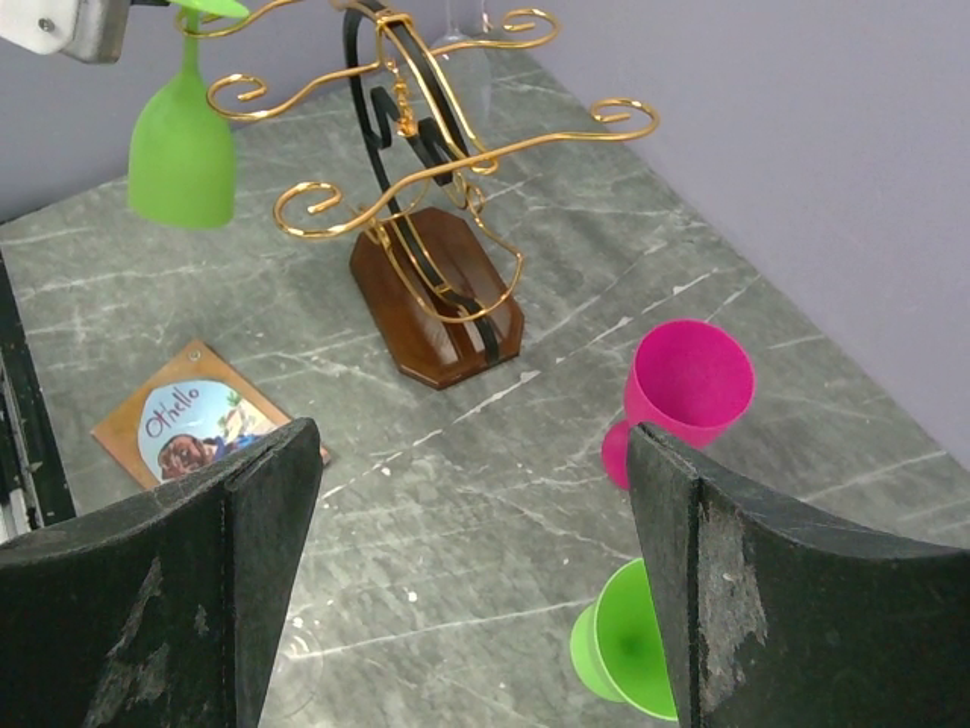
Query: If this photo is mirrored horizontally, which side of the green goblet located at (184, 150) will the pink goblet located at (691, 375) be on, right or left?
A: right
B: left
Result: B
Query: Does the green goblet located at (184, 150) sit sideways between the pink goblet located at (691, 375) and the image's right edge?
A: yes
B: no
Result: B
